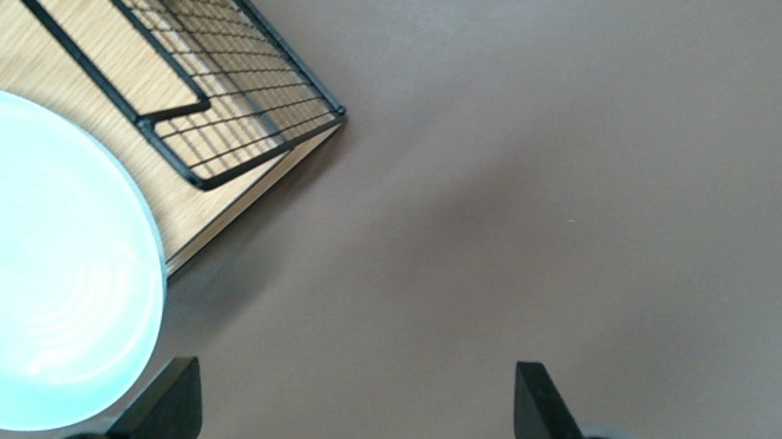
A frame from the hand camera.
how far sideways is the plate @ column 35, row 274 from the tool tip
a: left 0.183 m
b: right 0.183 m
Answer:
a
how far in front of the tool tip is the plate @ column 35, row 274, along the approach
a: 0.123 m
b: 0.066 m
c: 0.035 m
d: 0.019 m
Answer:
a
